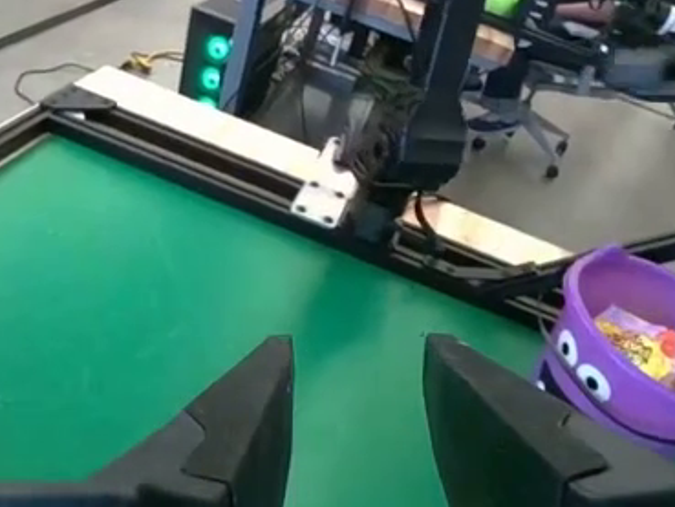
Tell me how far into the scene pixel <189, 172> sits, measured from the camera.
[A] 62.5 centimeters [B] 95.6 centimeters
A

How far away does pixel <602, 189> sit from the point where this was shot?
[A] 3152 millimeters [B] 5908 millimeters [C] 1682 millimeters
A

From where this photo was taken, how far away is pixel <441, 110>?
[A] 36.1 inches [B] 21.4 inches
B

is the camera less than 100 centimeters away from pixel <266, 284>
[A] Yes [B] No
A

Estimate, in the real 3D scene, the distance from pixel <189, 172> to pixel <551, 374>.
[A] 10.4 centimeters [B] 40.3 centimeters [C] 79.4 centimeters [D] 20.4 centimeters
B

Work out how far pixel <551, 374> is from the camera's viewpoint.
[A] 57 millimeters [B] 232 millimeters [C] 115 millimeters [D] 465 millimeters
D

